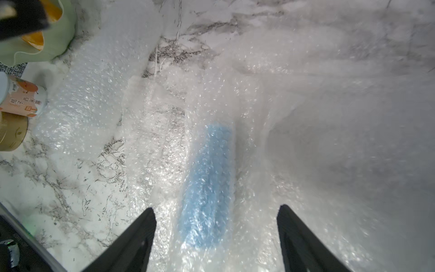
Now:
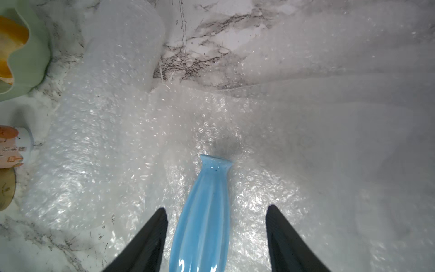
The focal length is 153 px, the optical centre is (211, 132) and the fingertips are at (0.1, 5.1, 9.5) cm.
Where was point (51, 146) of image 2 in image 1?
[62, 89]
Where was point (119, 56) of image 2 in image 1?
[123, 36]
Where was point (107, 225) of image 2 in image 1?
[92, 171]
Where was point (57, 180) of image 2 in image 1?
[62, 114]
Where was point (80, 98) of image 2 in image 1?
[90, 60]
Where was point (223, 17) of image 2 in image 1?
[209, 22]
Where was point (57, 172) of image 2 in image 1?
[62, 108]
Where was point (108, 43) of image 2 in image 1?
[117, 26]
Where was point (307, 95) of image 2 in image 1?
[258, 85]
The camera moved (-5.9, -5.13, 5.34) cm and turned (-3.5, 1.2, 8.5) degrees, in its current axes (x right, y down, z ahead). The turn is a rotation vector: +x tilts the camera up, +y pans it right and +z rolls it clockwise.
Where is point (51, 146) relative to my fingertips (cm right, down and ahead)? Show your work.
In image 1: (62, 89)
Lens distortion: small, but non-square pixels can throw off triangulation
Depth ~ 16.0 cm
Right of the camera = (x - centre x) * depth / focal length = (51 - 211) * 16.0 / 153 = -16.7 cm
Down from the camera = (y - centre y) * depth / focal length = (146 - 132) * 16.0 / 153 = 1.5 cm
From the fingertips = (right, down, depth) - fingertips = (-16.7, 1.5, 16.0) - (0.1, 5.1, 9.5) = (-16.8, -3.6, 6.5) cm
Would the fingertips close on that exact spot? no
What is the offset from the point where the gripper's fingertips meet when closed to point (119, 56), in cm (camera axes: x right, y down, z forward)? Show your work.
In image 1: (123, 36)
Lens distortion: small, but non-square pixels can throw off triangulation
Depth ~ 17.5 cm
Right of the camera ~ -10.5 cm
Down from the camera ~ -8.1 cm
From the fingertips = (right, down, depth) - fingertips = (-10.5, -8.1, 17.5) - (0.1, 5.1, 9.5) = (-10.6, -13.2, 8.0) cm
Would the fingertips close on that exact spot? no
